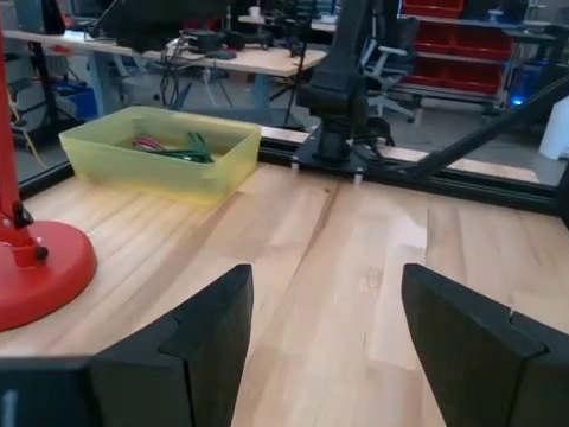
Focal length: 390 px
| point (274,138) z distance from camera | 78.2 cm |
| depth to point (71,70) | 329.8 cm |
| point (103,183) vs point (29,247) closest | Point (29,247) |
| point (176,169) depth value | 51.5 cm |
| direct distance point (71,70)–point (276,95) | 197.4 cm |
